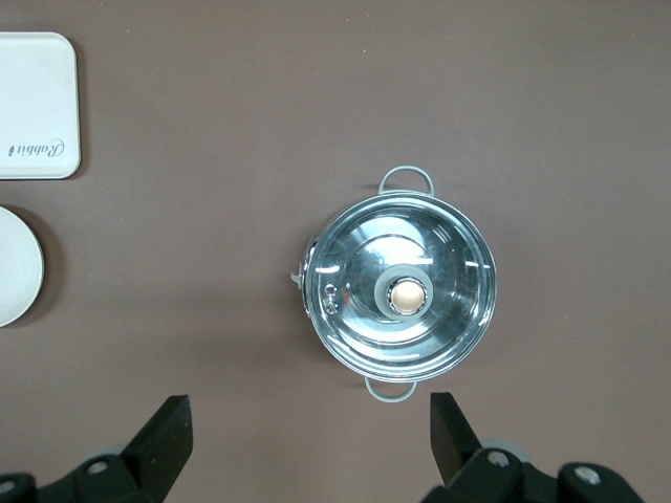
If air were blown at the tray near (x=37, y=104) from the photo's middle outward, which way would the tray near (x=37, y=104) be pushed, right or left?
left

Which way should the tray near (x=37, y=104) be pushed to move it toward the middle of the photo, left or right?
right

